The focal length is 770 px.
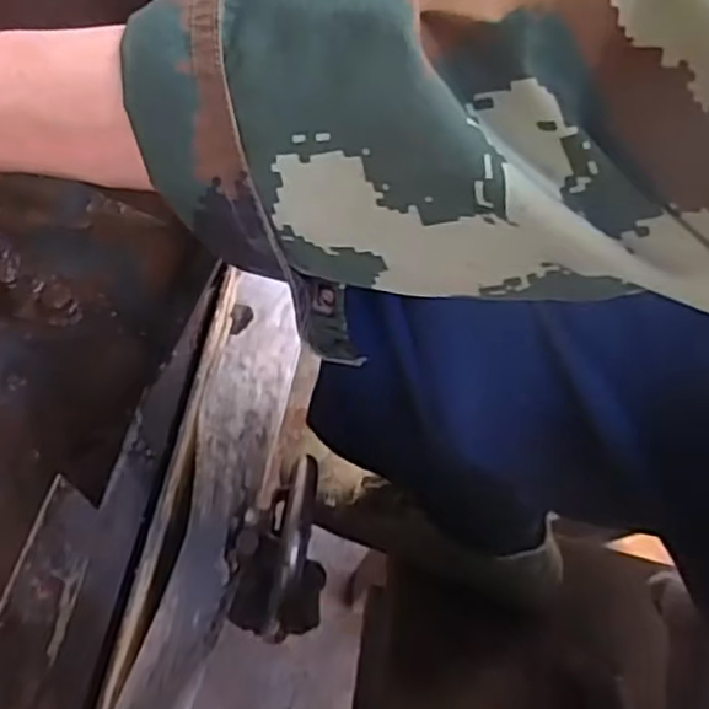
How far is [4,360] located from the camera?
1.580 feet

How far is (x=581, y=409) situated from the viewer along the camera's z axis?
1.086ft

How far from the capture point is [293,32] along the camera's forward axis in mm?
203

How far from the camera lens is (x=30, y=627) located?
297mm

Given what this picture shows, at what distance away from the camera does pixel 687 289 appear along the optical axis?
21.7 centimetres

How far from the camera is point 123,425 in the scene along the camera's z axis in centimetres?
46.6

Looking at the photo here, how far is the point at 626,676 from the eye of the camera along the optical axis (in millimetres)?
687

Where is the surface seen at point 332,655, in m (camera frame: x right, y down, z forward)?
(-0.039, 0.397, 1.137)

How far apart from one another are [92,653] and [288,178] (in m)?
0.25

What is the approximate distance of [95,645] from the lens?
363 mm

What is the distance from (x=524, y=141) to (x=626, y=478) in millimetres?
168

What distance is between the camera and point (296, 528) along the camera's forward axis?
48.6 cm

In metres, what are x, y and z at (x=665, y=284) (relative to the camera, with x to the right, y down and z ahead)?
(0.082, -0.021, 0.216)

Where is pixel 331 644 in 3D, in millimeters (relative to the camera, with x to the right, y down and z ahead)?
(-41, 384, 1141)
